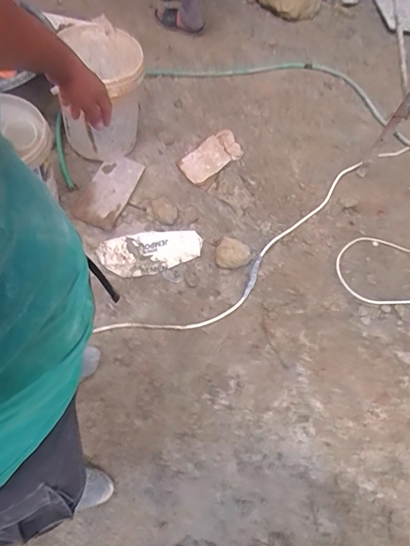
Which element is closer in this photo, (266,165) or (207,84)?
(266,165)

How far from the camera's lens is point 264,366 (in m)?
1.45

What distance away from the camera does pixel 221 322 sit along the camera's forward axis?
1496 millimetres

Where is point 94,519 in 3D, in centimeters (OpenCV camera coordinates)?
(-29.2, 65.0, 115.5)

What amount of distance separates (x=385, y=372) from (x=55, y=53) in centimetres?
136.8

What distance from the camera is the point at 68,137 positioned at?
1659 millimetres

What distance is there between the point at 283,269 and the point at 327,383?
441 millimetres

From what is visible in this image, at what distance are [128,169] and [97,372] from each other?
787 millimetres

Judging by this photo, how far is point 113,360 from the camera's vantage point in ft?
4.52

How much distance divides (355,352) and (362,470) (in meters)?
0.38

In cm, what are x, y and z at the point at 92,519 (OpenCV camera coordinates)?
(-29.6, 65.1, 115.3)

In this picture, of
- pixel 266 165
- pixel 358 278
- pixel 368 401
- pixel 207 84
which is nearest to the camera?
pixel 368 401

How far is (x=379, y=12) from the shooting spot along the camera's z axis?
234.1 cm

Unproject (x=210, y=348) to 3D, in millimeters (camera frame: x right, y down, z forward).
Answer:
(18, 249, 1450)

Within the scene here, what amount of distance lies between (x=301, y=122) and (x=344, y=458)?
1.39 metres

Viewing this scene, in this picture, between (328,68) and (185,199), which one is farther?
(328,68)

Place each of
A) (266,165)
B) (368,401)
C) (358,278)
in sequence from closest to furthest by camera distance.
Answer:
(368,401)
(358,278)
(266,165)

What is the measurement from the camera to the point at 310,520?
1.22 m

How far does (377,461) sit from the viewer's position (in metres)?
1.33

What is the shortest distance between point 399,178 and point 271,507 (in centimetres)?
133.4

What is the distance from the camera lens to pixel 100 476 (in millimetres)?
1171

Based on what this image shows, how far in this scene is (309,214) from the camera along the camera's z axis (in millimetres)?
1707

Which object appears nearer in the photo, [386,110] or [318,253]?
[318,253]
